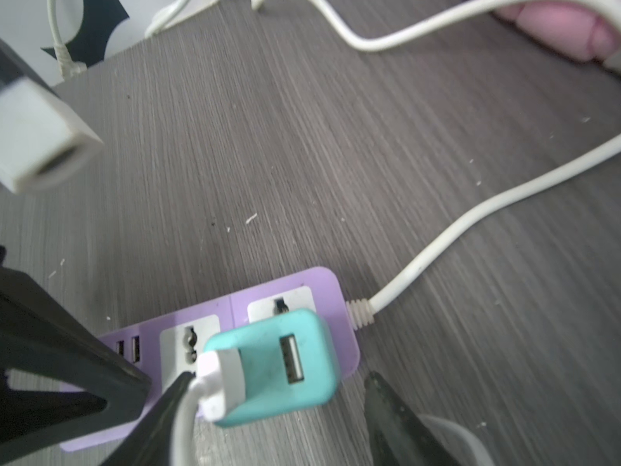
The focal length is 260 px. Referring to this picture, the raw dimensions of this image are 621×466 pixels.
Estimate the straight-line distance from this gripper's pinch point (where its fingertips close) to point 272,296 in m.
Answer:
0.040

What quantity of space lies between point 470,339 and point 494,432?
0.037 metres

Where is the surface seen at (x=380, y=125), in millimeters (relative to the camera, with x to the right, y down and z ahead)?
(48, -71, 189)

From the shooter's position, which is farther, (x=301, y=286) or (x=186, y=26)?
(x=186, y=26)

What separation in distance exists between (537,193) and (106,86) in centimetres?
37.3

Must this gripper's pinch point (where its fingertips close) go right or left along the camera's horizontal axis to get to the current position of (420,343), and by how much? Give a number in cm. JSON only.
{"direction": "right", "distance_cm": 6.5}

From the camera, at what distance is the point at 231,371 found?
0.070 meters

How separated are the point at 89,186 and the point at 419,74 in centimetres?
28.0

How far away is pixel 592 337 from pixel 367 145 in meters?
0.148

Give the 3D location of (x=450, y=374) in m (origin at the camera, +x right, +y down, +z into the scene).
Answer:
(0.069, 0.066, 0.136)

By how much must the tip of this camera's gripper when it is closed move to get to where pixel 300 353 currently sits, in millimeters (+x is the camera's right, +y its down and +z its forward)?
(4, -18, -18)

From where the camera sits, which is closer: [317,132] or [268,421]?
[268,421]

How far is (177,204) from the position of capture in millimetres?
192

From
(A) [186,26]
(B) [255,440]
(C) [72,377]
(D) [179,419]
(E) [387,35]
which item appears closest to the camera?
(D) [179,419]

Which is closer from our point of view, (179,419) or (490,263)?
(179,419)

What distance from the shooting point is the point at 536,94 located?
0.179m

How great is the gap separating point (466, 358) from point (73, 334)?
18.2 cm

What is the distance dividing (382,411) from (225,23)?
319 millimetres

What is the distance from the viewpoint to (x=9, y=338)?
0.082 meters

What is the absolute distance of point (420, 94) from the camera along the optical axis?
192mm

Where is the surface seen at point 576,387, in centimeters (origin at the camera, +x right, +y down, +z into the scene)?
(12.0, 6.5, 12.9)

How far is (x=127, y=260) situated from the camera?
182 mm

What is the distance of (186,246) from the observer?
17.9 centimetres

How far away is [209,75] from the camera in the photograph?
234 millimetres

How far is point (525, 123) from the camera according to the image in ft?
0.570

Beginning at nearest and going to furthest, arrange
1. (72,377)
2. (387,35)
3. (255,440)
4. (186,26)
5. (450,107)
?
(72,377)
(255,440)
(450,107)
(387,35)
(186,26)

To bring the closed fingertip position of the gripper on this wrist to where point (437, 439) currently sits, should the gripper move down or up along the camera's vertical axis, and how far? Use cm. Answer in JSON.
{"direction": "down", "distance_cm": 3.9}
